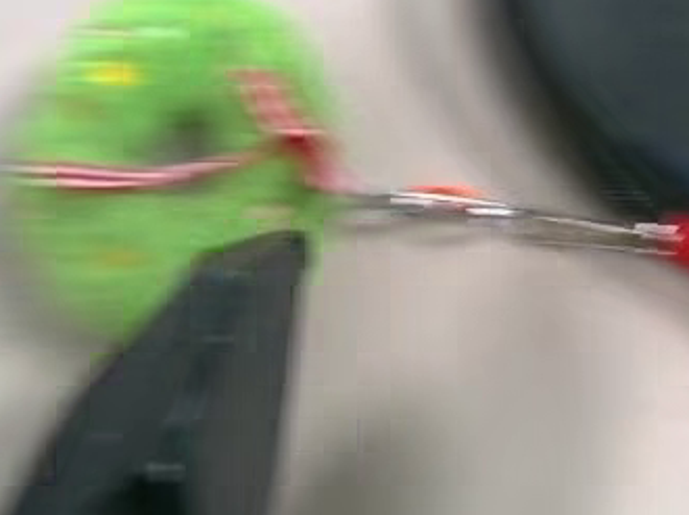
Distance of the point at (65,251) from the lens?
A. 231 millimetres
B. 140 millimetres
B
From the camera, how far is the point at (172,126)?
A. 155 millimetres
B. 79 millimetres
A
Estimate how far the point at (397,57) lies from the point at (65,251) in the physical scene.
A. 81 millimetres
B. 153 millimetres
A
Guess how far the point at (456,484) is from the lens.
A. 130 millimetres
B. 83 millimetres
A
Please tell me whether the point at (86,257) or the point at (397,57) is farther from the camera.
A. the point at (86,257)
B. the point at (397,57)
B
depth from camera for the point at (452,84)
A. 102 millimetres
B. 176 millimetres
B
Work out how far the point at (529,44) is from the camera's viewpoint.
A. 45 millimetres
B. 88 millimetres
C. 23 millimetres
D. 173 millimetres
D
